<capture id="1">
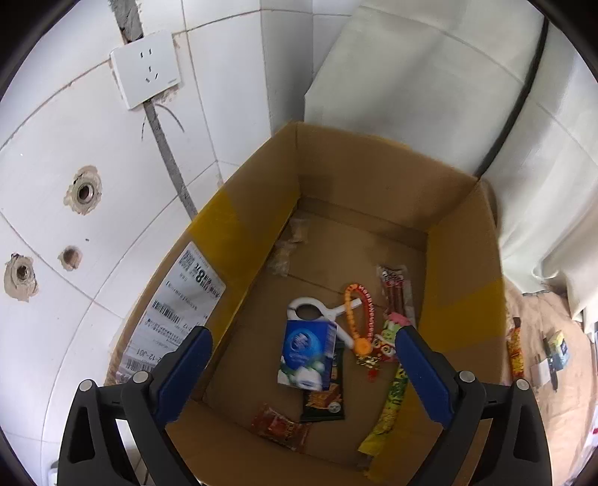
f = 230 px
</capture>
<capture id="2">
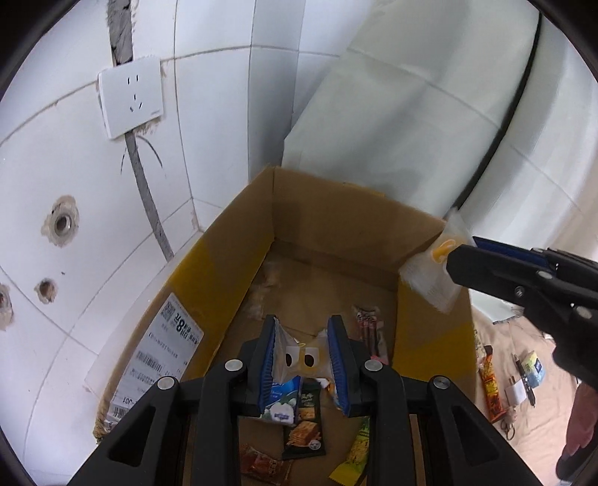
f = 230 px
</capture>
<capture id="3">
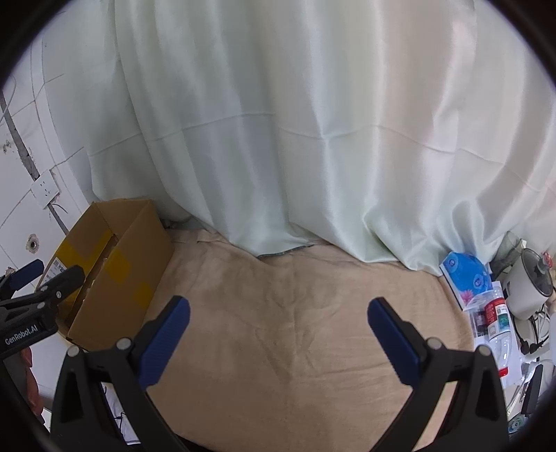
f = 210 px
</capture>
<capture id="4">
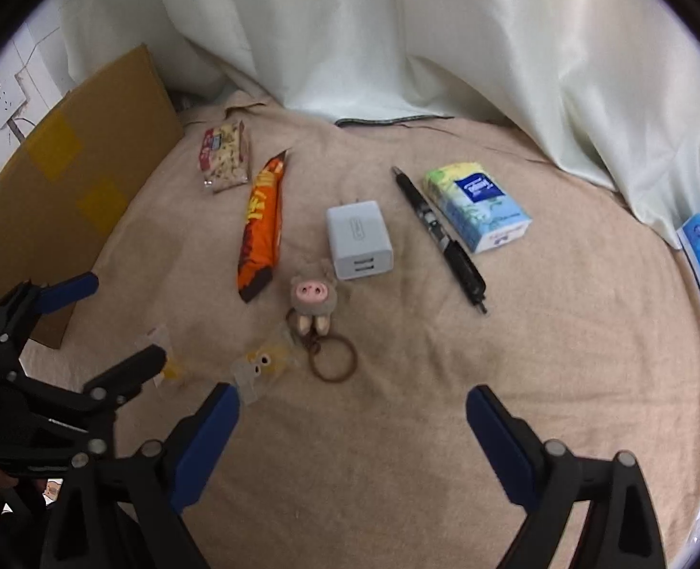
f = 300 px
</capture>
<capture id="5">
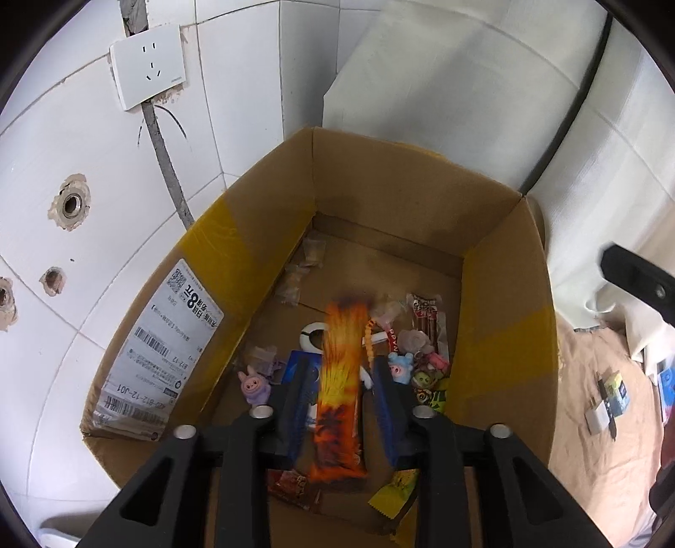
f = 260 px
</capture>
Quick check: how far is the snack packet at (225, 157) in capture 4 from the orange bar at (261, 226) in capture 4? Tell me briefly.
roughly 3.6 inches
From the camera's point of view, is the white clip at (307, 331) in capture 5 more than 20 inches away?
No
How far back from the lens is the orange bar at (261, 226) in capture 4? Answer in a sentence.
It's 7.9 inches away.
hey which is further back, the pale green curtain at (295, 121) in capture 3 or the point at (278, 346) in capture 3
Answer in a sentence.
I'd go with the point at (278, 346) in capture 3.
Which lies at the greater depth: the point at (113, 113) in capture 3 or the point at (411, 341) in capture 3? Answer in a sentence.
The more distant is the point at (113, 113) in capture 3.
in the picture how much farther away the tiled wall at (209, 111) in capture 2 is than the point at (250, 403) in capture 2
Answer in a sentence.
The tiled wall at (209, 111) in capture 2 is 6.4 inches farther back.
